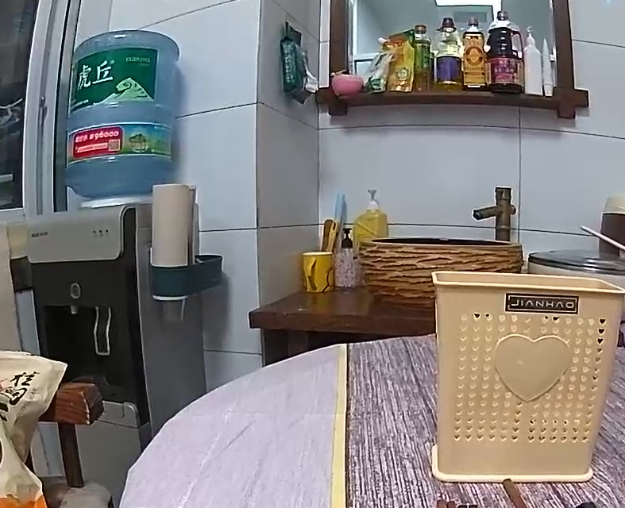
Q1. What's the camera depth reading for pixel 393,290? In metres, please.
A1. 1.030 m

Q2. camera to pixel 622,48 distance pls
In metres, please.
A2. 1.145 m

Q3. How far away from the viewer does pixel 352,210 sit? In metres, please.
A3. 1.455 m

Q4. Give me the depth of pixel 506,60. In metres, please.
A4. 1.162 m

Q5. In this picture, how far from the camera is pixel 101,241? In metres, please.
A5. 0.925 m

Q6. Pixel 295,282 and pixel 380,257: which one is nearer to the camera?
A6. pixel 380,257

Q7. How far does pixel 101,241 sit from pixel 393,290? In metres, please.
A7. 0.618 m

